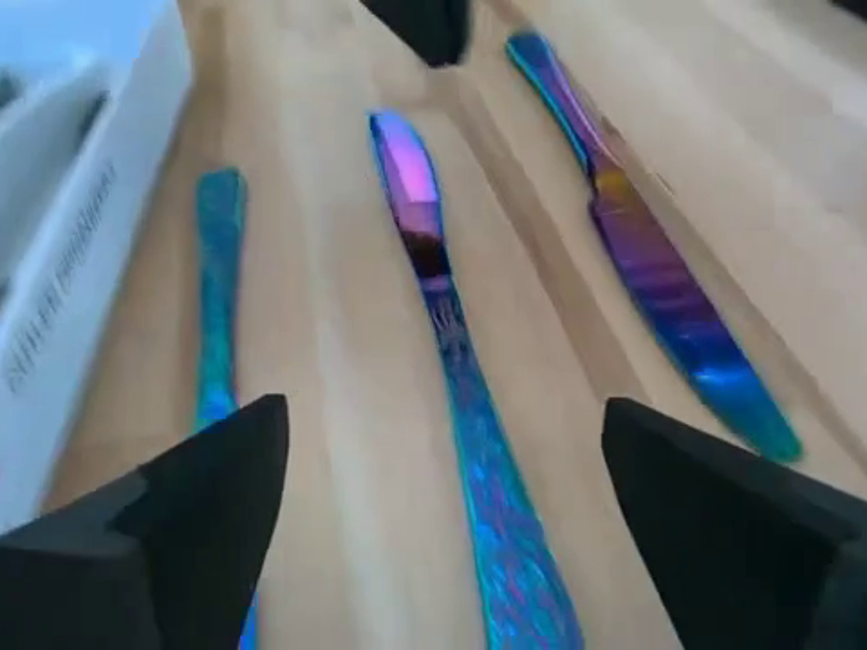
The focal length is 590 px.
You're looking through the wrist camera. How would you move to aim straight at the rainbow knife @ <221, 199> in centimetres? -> left 8 centimetres, up 2 centimetres
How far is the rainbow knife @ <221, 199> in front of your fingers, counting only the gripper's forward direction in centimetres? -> around 15 centimetres
